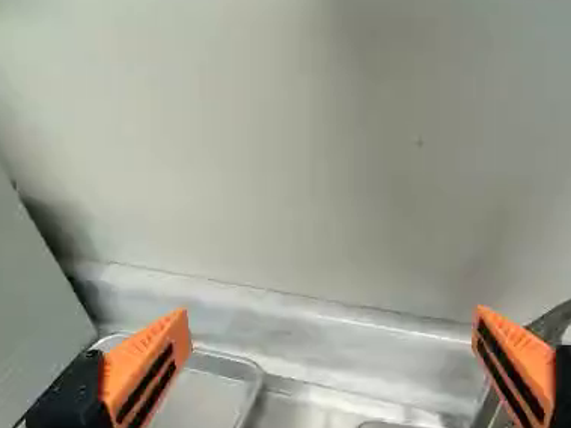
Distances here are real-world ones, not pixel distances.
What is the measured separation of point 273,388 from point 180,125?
0.30 meters

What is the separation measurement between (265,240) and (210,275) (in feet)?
0.34

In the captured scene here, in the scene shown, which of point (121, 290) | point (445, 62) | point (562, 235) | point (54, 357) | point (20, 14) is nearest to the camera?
point (445, 62)

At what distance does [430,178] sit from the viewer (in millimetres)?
288

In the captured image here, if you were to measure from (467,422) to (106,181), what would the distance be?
0.47m

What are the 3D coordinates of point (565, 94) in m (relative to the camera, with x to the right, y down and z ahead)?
(0.189, -0.081, 0.223)

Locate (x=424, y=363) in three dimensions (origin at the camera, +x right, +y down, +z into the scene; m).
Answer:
(0.152, 0.166, 0.369)

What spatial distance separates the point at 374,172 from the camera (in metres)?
0.30

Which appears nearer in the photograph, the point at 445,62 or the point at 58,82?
the point at 445,62

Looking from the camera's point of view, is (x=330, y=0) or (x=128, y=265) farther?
(x=128, y=265)

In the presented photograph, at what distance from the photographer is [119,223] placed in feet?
1.47

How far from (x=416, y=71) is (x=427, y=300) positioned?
0.23 m

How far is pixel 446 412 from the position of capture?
36.3cm

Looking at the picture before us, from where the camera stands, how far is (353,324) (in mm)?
380

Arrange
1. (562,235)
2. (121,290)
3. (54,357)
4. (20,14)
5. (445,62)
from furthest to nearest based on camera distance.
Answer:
(121,290), (54,357), (20,14), (562,235), (445,62)

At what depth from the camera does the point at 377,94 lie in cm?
26.9

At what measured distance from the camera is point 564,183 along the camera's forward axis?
251mm

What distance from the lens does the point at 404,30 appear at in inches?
9.50

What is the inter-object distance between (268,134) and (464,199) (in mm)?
176

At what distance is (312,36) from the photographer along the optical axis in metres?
0.26

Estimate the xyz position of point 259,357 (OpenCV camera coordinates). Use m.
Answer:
(-0.031, 0.180, 0.439)

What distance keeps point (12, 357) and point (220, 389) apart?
20.5 centimetres

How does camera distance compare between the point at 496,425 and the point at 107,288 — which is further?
the point at 107,288
